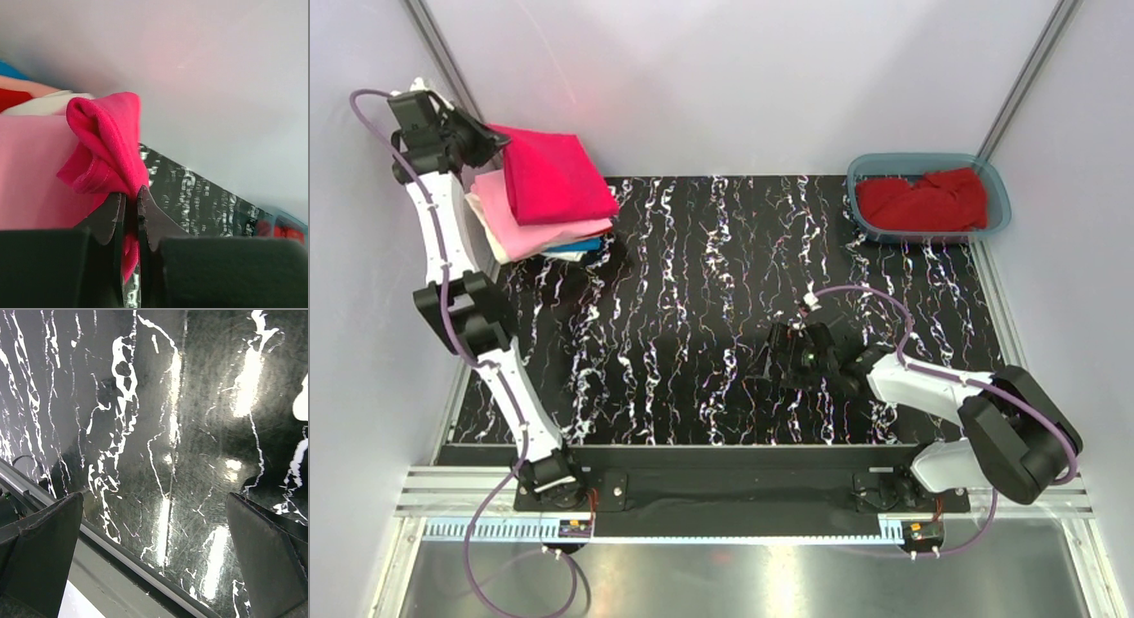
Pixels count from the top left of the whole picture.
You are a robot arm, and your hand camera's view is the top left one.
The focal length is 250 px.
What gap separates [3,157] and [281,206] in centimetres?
82.2

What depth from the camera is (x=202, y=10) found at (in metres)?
0.233

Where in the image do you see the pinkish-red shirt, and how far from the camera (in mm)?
[111,147], 118 mm

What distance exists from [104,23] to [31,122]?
0.431ft

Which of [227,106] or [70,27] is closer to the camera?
[70,27]

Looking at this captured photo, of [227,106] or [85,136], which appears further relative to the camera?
[227,106]

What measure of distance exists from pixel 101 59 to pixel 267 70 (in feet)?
0.653

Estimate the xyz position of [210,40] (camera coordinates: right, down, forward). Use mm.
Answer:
(59, -118, 264)

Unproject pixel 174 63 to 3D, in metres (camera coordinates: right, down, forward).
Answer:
(0.024, -0.109, 0.305)

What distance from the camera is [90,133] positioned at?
0.121 metres

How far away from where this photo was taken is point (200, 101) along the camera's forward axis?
1.206 feet

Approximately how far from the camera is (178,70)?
31.5 centimetres

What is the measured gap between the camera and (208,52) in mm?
280

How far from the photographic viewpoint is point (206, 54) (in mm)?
282

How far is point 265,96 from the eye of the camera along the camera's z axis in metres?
0.333

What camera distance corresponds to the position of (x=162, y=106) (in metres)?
0.399

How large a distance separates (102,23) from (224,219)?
63.1 cm

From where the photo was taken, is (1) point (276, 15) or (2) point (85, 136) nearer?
(2) point (85, 136)
